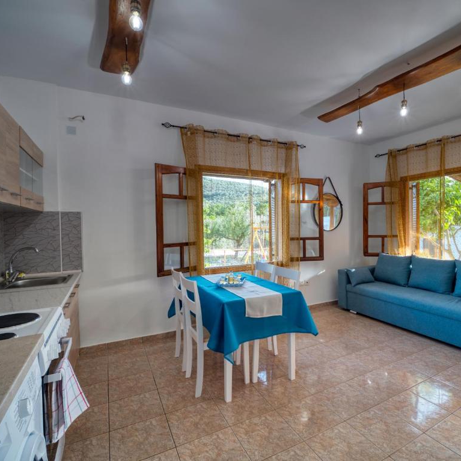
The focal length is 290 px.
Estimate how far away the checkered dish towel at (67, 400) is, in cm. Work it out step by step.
Edges: (61, 360), (64, 434)
Real span: about 32.6 cm
Apparent span = sqrt((64 - 61)^2 + (434 - 360)^2) = 74 px
Distance = focal length * real span / apparent span = 290 * 32.6 / 74 = 127.8 cm
